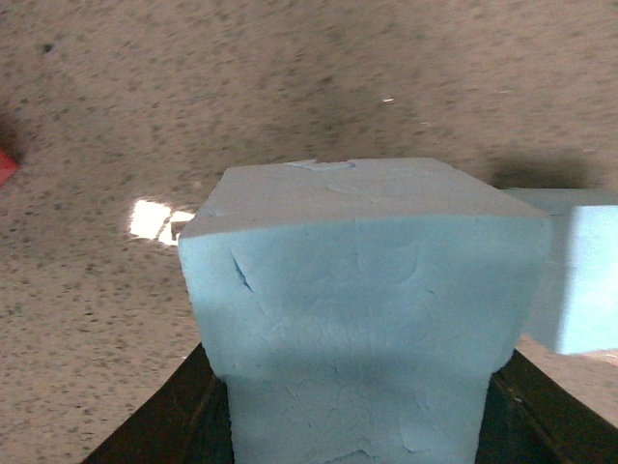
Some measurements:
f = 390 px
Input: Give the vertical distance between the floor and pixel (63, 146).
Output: It's 0.0 cm up.
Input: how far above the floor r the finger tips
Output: The tips are 8.6 cm up.
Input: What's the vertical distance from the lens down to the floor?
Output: The camera is at 17.9 cm.
